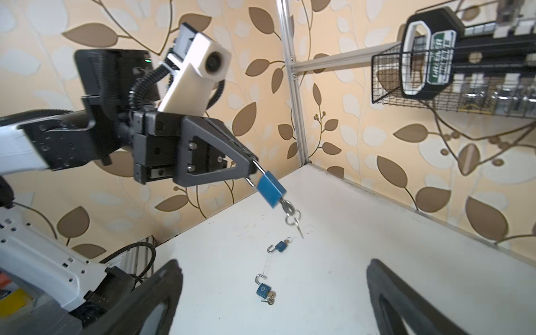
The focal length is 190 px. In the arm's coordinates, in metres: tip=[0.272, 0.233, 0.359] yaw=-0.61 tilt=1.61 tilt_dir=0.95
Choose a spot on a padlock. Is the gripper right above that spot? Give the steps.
Padlock: at (270, 190)
Spot straight below the gripper: below the picture
Gap right in the picture ~ -0.002 m
Gap up in the picture ~ 0.073 m
Picture right, in the arm's axes = (cos(yaw), sin(yaw)) = (cos(-0.61), sin(-0.61)) = (0.820, -0.573)
Picture up, in the arm's axes = (-sin(yaw), cos(yaw)) = (0.573, 0.820)
Move = gap right * picture right + gap up * picture up = -0.002 * (0.820, -0.573) + 0.073 * (0.573, 0.820) = (0.040, 0.061) m
Target = tip + move = (0.272, 0.233) + (0.040, 0.061) = (0.312, 0.294) m
Length of the move = sqrt(0.040**2 + 0.061**2) = 0.073 m
Lined up (within 0.02 m)? 0.073 >= 0.02, so no
